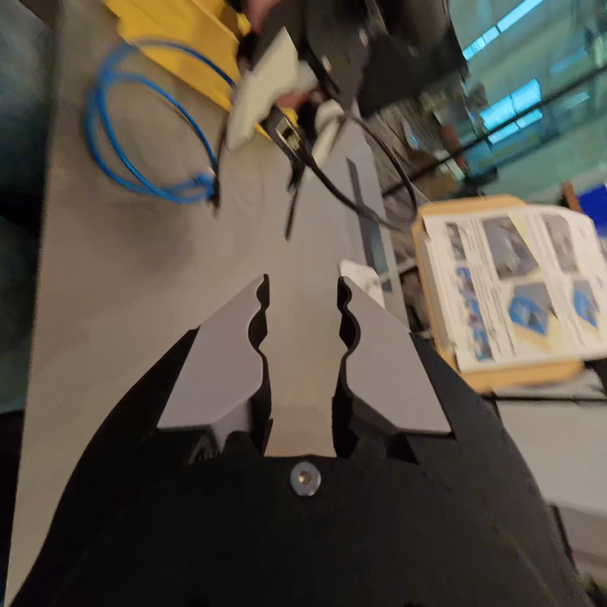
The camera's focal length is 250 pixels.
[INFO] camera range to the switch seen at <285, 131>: 0.223 m
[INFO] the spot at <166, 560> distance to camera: 0.040 m
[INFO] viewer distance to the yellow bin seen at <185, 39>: 0.328 m
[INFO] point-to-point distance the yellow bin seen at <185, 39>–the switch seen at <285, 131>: 0.256 m
